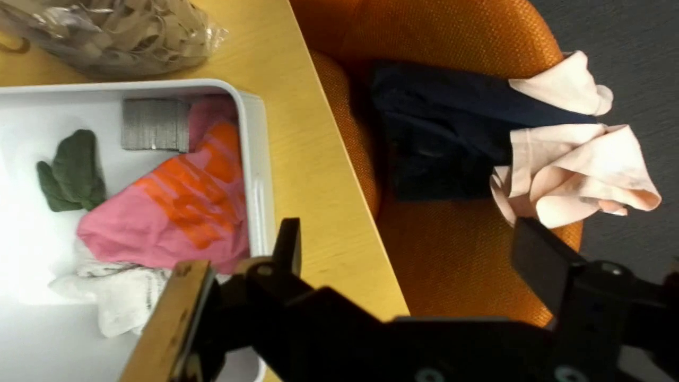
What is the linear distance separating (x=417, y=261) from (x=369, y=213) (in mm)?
232

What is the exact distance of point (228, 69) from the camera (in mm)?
464

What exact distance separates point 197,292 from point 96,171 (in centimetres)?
42.7

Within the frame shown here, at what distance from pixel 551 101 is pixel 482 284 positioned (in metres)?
0.273

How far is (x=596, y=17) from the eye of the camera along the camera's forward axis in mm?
1120

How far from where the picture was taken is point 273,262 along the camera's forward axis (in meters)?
0.120

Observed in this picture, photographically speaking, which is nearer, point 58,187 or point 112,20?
point 112,20

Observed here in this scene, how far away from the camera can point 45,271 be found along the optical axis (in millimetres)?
487

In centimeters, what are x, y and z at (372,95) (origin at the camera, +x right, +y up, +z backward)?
(5.3, 15.2, -62.0)

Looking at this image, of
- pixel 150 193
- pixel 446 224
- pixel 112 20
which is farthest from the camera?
pixel 446 224

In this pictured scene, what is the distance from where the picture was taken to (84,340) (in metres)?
0.454

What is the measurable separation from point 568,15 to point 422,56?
864 mm

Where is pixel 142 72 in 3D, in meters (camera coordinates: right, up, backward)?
(-0.207, 0.126, -0.411)

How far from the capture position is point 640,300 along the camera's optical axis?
0.102 metres

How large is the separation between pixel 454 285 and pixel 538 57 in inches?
13.70

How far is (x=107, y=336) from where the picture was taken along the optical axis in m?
0.432

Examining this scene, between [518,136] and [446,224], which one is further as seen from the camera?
[446,224]

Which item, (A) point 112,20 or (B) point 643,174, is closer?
(A) point 112,20

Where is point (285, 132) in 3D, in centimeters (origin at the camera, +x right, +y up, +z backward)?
(-6.5, 7.2, -47.7)

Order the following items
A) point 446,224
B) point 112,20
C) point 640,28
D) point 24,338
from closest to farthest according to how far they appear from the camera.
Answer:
1. point 112,20
2. point 24,338
3. point 446,224
4. point 640,28

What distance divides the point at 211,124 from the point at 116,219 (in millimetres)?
139

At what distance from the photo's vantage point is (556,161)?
1.438ft

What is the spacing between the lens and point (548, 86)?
16.80 inches
